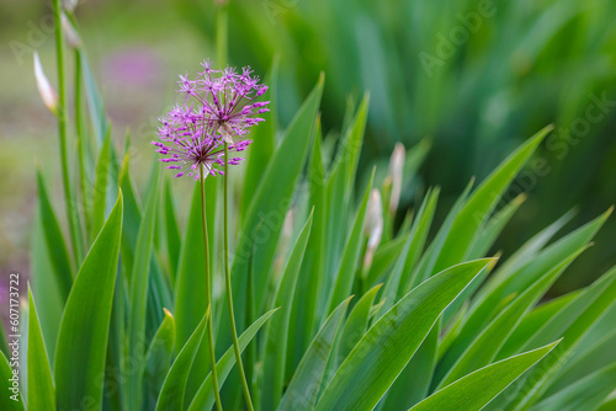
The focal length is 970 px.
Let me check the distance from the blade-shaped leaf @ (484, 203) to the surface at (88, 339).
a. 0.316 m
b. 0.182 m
a.
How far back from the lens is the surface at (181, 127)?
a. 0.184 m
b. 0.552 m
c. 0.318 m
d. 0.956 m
b.
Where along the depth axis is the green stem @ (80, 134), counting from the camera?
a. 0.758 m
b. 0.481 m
a.
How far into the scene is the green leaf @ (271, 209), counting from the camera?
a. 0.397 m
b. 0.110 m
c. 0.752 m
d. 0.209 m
c.
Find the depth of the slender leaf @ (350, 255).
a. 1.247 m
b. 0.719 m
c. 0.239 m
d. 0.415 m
b.
